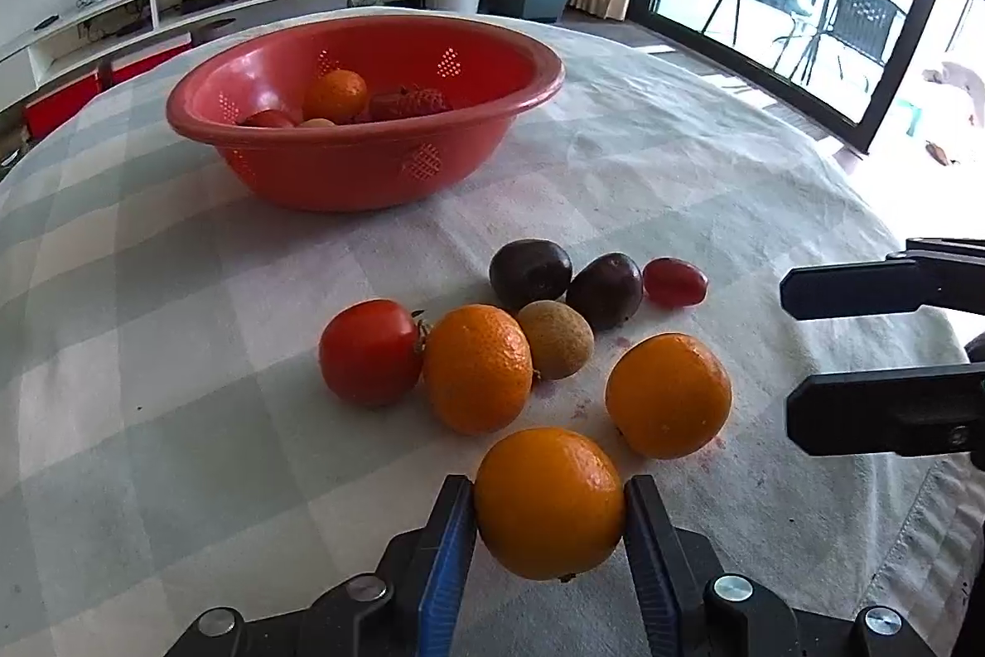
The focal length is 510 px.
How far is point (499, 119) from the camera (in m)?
0.194
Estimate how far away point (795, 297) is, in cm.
14.9
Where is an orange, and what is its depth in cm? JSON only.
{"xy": [549, 504], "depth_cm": 10.6}
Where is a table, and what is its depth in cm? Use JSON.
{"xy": [108, 369], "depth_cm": 14.5}
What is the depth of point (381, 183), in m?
0.203
